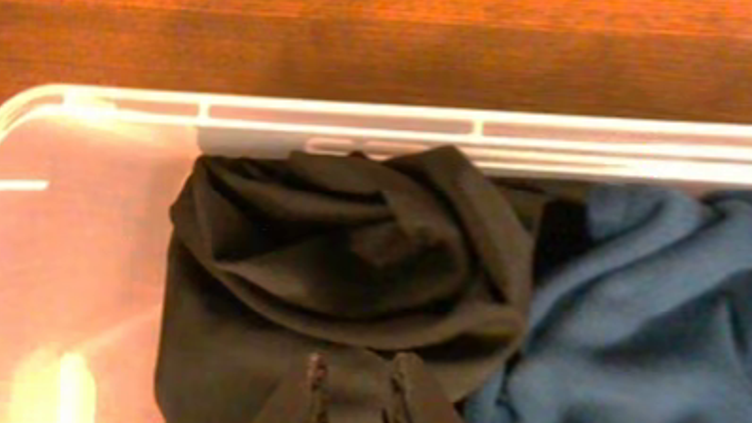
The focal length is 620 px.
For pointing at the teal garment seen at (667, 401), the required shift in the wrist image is down.
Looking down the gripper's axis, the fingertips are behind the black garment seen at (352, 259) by four inches.
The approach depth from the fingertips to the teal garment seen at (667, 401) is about four inches.
